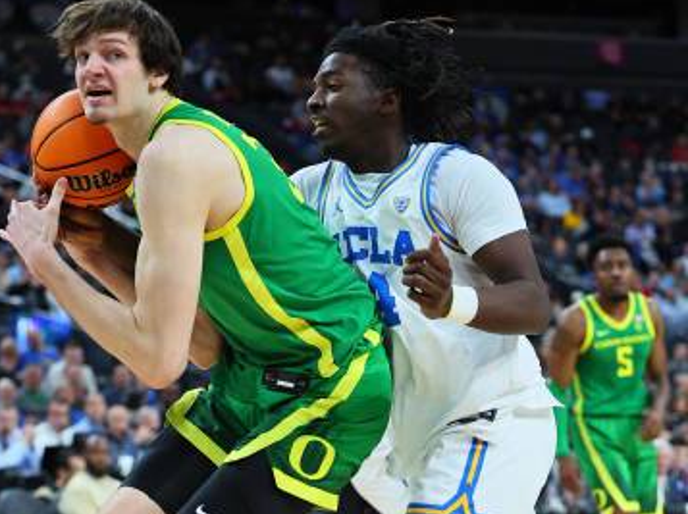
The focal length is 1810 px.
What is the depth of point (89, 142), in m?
3.98
